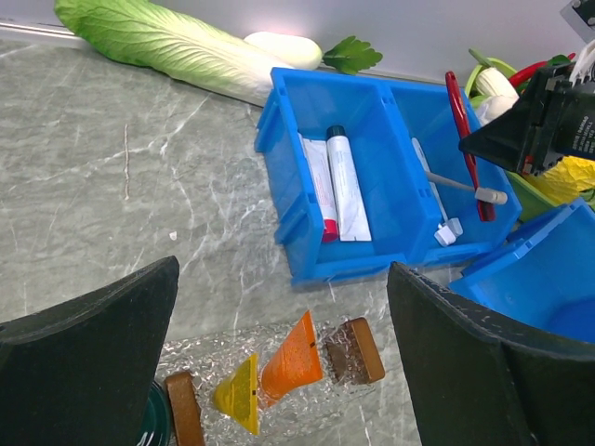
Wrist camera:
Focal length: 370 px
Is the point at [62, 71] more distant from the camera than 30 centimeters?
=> yes
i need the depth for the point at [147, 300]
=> 12 centimeters
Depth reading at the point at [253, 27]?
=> 55 centimeters
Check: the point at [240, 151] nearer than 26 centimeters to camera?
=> no
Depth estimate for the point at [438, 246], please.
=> 53 centimeters
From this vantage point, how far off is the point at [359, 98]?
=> 48 centimeters
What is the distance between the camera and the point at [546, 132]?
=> 33 centimeters
